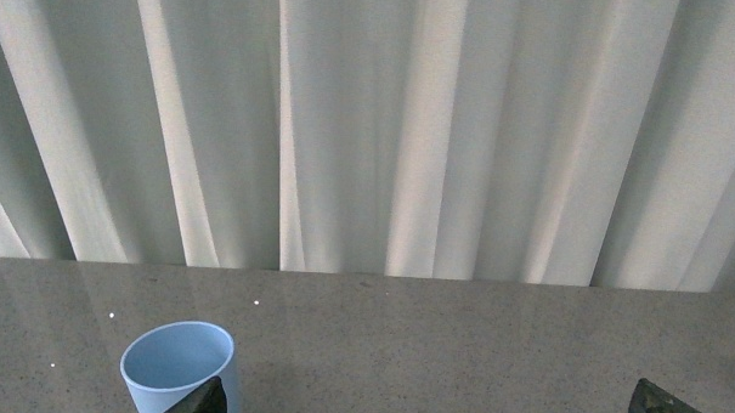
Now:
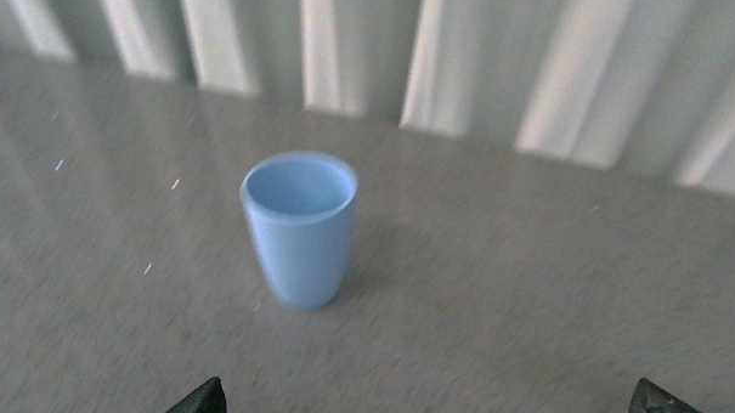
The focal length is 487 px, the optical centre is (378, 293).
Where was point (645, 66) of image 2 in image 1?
[472, 197]
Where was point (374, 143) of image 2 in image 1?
[256, 291]
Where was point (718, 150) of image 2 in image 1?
[547, 253]
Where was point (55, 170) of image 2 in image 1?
out of view
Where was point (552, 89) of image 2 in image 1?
[404, 223]
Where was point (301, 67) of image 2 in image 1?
[177, 232]
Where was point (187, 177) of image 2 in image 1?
[65, 357]
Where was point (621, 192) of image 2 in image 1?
[482, 299]
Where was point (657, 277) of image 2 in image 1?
[526, 369]
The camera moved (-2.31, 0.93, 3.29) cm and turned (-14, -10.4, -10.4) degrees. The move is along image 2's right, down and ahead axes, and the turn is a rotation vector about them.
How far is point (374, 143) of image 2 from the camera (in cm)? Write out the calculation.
Match in image 1: (256, 291)
Lens distortion: small
With the camera's turn undone = (256, 291) rotated by (14, 10.4, 10.4) degrees = (357, 157)
Disparity in x = 357 - 374 = -17 px
Pixels from centre = 357 - 378 = -21 px
Depth = (focal length * move right - pixels from centre * move ahead) / disparity = (487 * (-2.31) - (-21) * 3.29) / (-17) = (-1124.97 - (-69.09)) / (-17) = -1055.88 / (-17) = 62.1 cm
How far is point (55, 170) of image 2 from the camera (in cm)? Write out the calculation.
Match in image 1: out of view, so can't triangulate
Depth by eye: about 52.2 cm
